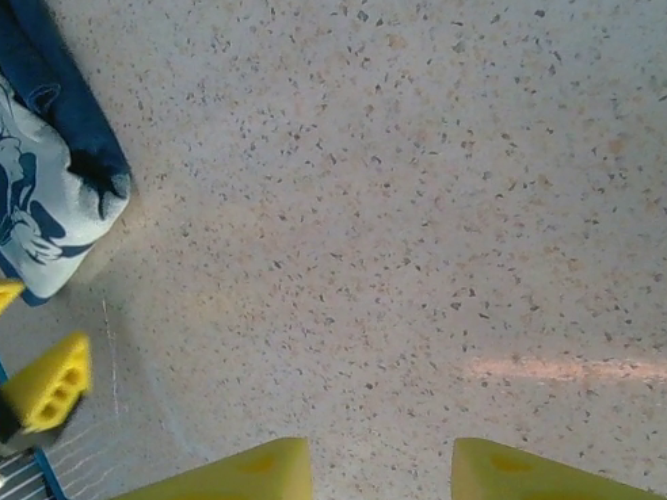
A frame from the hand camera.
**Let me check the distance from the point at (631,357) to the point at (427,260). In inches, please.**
about 3.1 inches

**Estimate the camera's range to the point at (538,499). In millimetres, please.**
about 67 millimetres

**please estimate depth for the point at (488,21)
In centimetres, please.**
about 16.4 centimetres

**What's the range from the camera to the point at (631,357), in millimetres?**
about 168 millimetres

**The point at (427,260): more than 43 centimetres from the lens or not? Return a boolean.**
false

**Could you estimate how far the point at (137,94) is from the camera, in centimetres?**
about 29.3 centimetres

